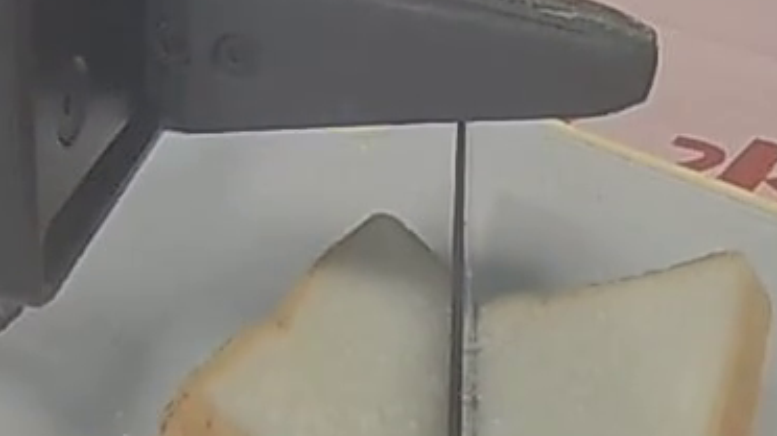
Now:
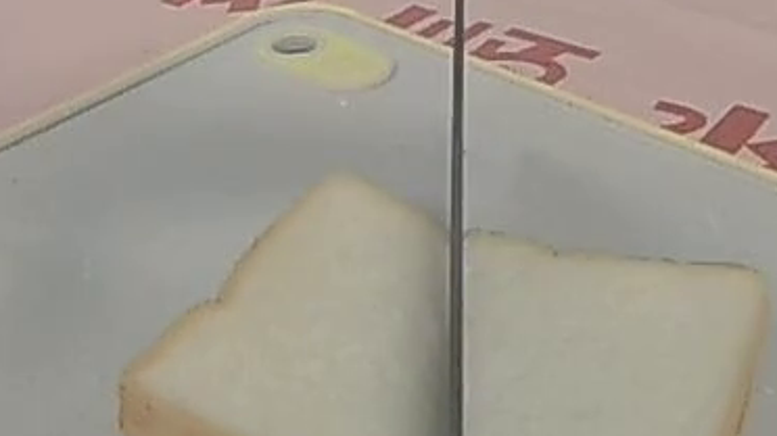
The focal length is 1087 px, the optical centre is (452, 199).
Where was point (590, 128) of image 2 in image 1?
[608, 167]
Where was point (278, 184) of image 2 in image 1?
[302, 231]
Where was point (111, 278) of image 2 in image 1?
[140, 331]
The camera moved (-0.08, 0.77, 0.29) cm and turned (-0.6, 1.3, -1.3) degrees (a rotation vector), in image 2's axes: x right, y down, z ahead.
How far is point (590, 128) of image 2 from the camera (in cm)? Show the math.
Same point in image 1: (608, 167)
Lens distortion: small
Without the rotation = (608, 167) rotated by (0.6, -1.3, 1.3) degrees = (584, 159)
Shift in y = 159 - 128 = 31 px
Pixels from centre = 159 - 199 = -40 px
Depth = (focal length × move down - pixels from centre × move ahead) / shift = (1087 × 0.77 - (-40) × 0.29) / 31 = (836.99 - (-11.6)) / 31 = 848.59 / 31 = 27.4 cm
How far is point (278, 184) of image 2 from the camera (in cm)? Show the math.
Same point in image 1: (302, 231)
Lens distortion: small
Without the rotation = (302, 231) rotated by (0.6, -1.3, 1.3) degrees = (276, 216)
Shift in y = 216 - 184 = 32 px
Pixels from centre = 216 - 199 = 17 px
Depth = (focal length × move down - pixels from centre × move ahead) / shift = (1087 × 0.77 - 17 × 0.29) / 32 = (836.99 - 4.93) / 32 = 832.06 / 32 = 26.0 cm
